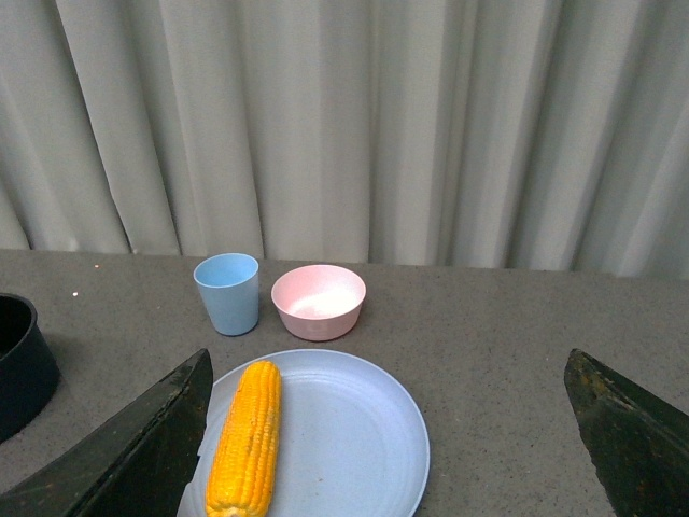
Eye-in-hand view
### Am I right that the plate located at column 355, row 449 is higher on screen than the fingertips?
No.

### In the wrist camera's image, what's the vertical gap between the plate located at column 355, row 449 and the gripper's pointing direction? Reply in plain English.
About 27.2 centimetres down.

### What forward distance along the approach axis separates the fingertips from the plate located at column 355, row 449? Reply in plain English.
17.7 centimetres from the fingertips.

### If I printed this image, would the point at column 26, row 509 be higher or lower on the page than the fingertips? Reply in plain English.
In the image, the point at column 26, row 509 appears lower than the fingertips.

